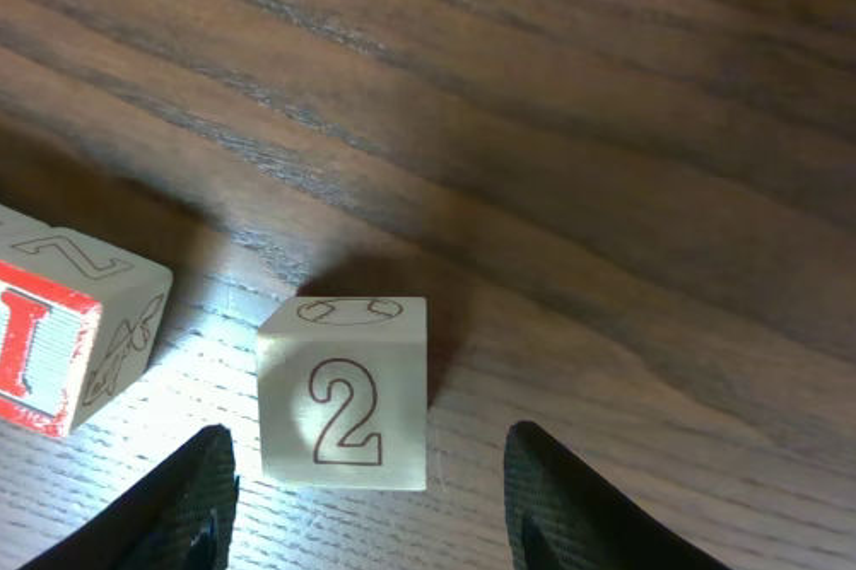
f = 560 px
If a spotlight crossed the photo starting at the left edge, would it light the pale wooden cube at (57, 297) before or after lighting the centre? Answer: Before
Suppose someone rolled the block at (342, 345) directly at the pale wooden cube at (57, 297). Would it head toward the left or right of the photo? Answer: Left
